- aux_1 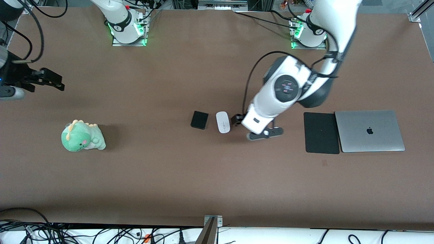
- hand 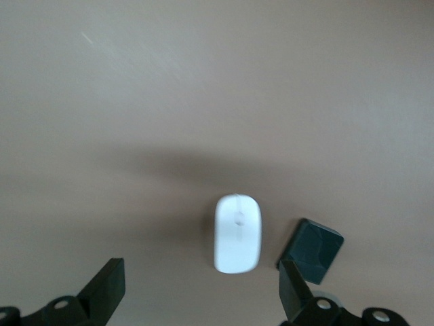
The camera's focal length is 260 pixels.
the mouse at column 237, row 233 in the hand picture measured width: 2.5 inches
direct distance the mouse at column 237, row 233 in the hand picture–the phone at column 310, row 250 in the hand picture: 4.6 inches
